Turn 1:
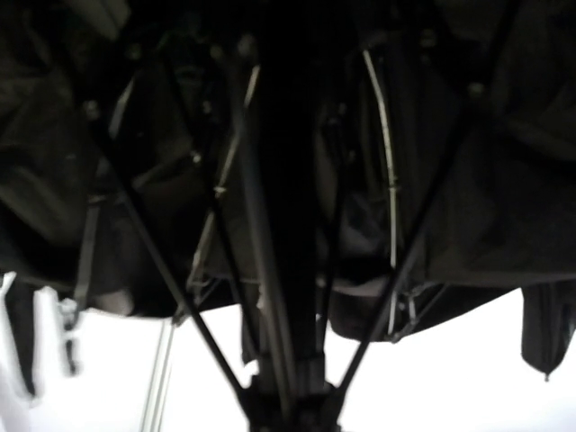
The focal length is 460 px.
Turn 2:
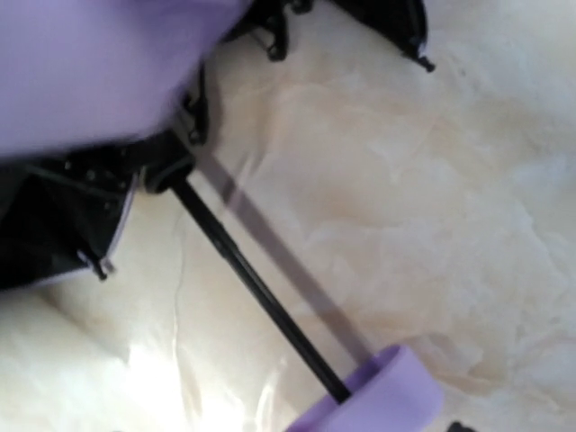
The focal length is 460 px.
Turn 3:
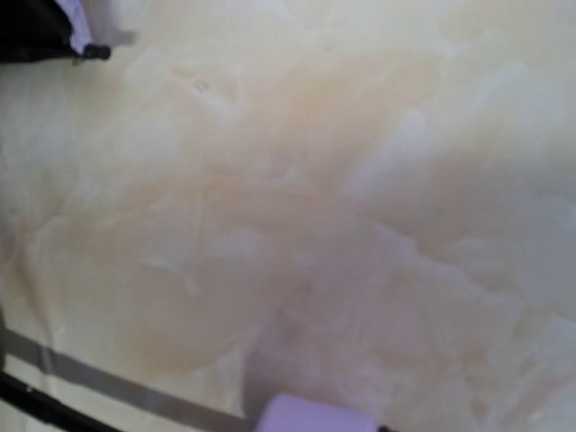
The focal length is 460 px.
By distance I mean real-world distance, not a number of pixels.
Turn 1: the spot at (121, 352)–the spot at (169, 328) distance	0.109 m
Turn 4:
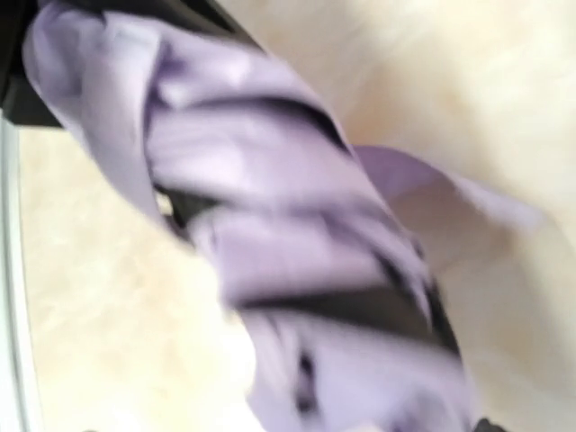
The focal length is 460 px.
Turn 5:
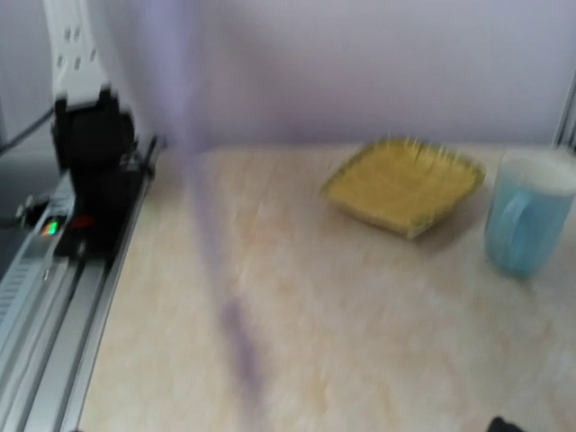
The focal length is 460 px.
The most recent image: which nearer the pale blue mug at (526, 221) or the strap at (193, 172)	The pale blue mug
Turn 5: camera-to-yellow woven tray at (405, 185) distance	0.603 m
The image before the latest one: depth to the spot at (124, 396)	0.216 m
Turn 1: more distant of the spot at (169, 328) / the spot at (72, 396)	The spot at (169, 328)
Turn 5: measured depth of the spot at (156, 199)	0.584 m
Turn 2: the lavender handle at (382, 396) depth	0.132 m
